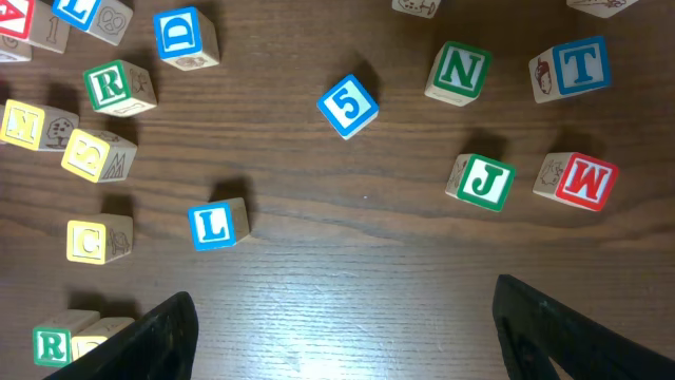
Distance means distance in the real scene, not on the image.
The spot at x=546, y=358 and the spot at x=374, y=19 sit about 22.9 cm from each other.
The real-world distance between the spot at x=538, y=343 and the spot at x=550, y=101 is approximately 21.4 cm.
The straight-line distance between the spot at x=319, y=36 and the spot at x=267, y=154 is 9.4 cm.
The depth of the spot at x=546, y=358 is 8.0 cm.
The camera sees the spot at x=267, y=154 at a depth of 25.7 cm.
The distance between the lens and the spot at x=550, y=101 is 23.6 cm.
